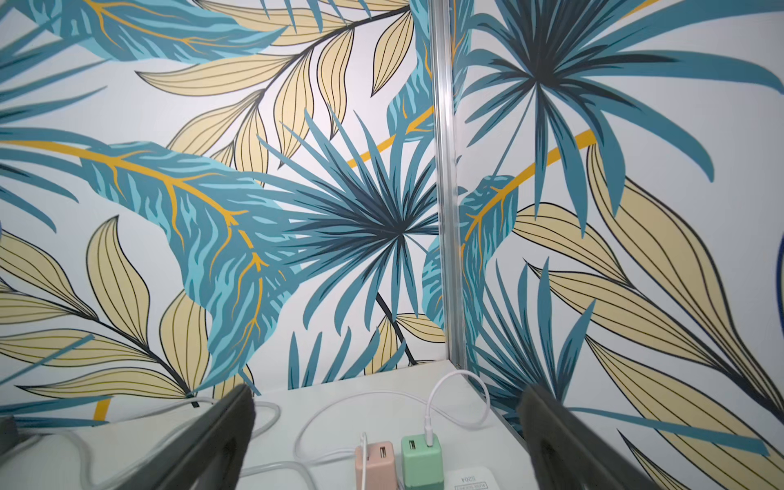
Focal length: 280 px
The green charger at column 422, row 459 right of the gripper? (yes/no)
yes
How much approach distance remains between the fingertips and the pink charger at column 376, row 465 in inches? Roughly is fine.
roughly 4 inches
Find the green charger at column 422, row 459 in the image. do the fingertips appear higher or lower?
higher
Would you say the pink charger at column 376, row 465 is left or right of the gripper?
left
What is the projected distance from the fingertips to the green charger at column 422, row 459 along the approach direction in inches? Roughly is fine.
roughly 4 inches
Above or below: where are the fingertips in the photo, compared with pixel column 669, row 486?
above
